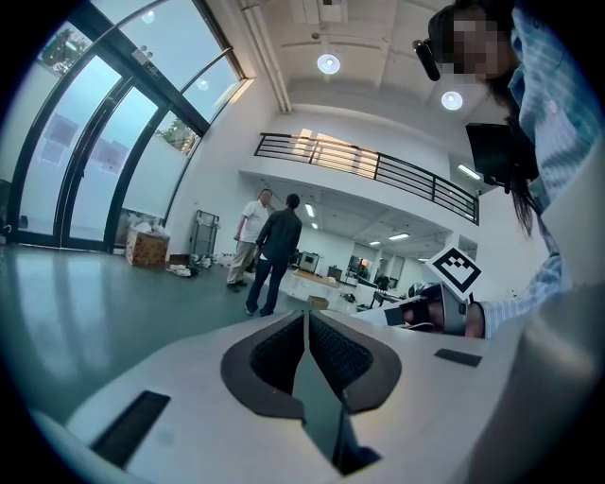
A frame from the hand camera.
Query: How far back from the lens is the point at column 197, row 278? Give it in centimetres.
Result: approx. 195.0 centimetres
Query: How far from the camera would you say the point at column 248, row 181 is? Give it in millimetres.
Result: approx. 3697 millimetres
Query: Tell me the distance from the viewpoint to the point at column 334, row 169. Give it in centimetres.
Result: approx. 292.3 centimetres
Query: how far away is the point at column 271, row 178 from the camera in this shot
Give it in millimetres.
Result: approx. 3225 millimetres
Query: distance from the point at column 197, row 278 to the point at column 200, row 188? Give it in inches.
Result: approx. 67.6 inches
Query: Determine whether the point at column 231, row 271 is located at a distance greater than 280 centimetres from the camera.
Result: no
